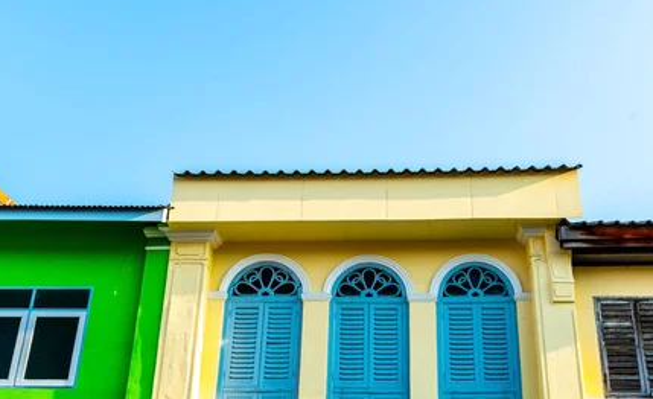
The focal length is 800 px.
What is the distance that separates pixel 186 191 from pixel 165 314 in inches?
59.3

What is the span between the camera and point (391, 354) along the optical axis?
362 inches

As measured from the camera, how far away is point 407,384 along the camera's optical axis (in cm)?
901

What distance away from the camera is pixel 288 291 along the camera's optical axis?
9.71m

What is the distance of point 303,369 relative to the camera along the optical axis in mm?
9104

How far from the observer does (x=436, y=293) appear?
9.41m

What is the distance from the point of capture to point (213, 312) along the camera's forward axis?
9.57 meters

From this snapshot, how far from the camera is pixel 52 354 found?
31.1 feet

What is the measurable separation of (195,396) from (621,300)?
5.07 m

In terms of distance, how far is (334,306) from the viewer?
9.51m

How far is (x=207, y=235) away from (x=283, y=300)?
47.9 inches

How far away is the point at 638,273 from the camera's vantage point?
370 inches

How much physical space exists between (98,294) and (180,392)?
1.71m

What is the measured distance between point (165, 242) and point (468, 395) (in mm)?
4051

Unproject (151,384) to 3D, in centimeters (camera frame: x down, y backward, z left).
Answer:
(207, -901, 195)

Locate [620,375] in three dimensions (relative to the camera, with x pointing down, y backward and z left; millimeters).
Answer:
(2000, -8891, -3340)

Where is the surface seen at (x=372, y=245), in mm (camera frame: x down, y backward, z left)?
(574, -9841, -565)

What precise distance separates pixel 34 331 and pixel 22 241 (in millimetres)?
1229
